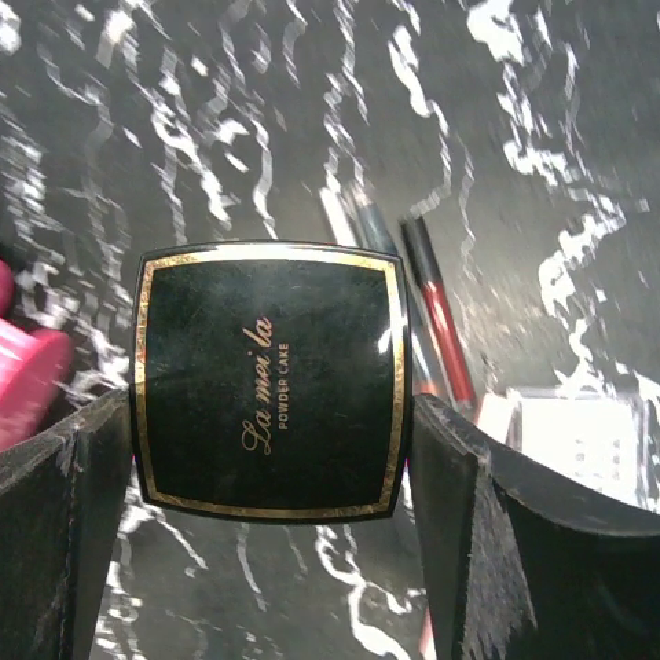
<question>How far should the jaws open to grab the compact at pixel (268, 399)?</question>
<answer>About 62 millimeters</answer>
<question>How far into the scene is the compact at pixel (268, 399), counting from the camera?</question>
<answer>About 132 millimeters</answer>
